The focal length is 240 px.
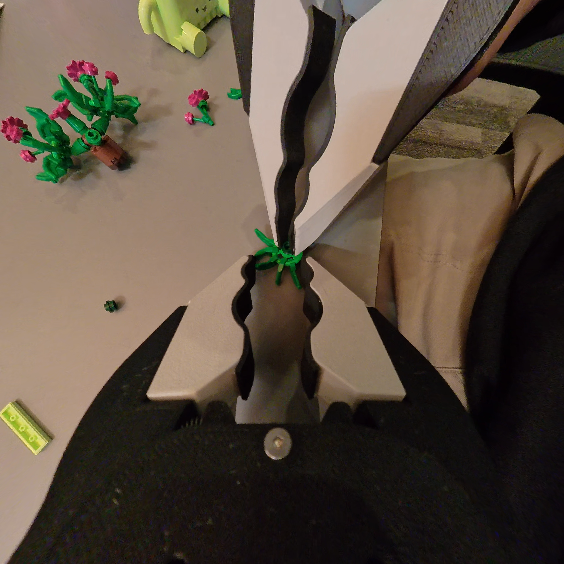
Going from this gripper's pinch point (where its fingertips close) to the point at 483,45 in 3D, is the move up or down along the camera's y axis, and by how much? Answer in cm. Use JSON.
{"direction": "up", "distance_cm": 4.6}

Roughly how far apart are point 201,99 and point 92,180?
0.097 meters

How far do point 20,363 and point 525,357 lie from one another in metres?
0.289

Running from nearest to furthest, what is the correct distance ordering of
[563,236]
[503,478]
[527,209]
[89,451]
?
[89,451], [503,478], [563,236], [527,209]

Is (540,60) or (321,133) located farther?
(540,60)

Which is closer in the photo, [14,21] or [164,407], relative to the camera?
[164,407]

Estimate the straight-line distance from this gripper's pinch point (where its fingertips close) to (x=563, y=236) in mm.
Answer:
184

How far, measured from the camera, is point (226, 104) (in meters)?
0.183

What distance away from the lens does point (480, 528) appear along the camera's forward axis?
40 mm

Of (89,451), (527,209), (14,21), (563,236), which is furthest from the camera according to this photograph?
(14,21)

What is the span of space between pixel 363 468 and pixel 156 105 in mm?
245

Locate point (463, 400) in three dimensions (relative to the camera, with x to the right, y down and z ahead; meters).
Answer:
(0.123, 0.080, 0.160)

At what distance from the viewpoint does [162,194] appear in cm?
16.5

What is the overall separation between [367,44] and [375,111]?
0.018 m

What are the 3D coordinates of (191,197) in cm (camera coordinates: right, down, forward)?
(-6.3, -5.9, 16.5)

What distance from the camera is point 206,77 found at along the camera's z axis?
0.188 m

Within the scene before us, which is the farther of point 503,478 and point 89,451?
point 503,478

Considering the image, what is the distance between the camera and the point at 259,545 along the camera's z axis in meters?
0.038

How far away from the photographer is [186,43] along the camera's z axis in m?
0.182

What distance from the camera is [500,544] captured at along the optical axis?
40 millimetres

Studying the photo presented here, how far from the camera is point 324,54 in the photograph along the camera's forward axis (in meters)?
0.087

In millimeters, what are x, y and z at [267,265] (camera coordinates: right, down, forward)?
(-9, -10, 146)

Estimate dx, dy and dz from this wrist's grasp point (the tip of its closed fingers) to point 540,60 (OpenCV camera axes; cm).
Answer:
(23.6, -18.7, 6.3)

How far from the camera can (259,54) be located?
9.0 cm

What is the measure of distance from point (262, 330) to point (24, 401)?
0.139 metres

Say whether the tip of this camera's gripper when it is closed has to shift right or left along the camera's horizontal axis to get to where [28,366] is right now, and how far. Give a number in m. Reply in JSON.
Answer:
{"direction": "left", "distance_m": 0.148}

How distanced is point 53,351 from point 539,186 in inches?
13.91
